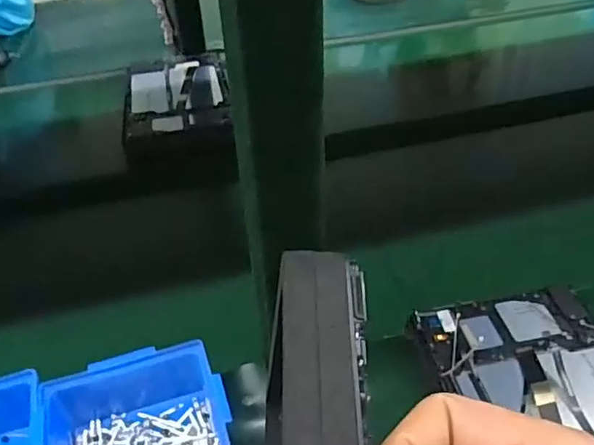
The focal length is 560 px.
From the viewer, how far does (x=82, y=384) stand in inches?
16.23

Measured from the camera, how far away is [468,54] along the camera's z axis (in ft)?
4.299

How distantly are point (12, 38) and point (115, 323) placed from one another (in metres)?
0.806

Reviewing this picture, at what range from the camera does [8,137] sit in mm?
1357

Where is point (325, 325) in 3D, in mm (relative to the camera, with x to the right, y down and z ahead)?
(9, 33, 179)

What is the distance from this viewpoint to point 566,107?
0.807 m

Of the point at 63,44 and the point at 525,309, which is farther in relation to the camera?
the point at 63,44

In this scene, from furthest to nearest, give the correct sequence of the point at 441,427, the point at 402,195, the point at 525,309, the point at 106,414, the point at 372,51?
the point at 372,51
the point at 402,195
the point at 525,309
the point at 106,414
the point at 441,427

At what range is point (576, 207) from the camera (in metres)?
0.623

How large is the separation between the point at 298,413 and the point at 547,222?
55.2cm

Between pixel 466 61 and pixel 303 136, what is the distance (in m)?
1.145

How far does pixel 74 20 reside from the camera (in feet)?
3.865

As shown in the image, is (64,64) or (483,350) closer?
(483,350)

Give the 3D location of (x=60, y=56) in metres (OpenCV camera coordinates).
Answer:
(-0.503, -0.354, 1.185)

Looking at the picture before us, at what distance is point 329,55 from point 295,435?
147.4 cm

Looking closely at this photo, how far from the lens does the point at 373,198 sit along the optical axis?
46.66 inches

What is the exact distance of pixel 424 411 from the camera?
7.24 inches

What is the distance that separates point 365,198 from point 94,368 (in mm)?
849

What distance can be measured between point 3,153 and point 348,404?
1422mm

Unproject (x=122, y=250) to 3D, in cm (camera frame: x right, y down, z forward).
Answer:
(-23.2, 3.7, 74.0)

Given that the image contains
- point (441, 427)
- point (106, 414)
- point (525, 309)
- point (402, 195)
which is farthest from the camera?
point (402, 195)

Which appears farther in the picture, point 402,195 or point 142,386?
point 402,195

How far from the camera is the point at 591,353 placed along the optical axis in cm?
45.2
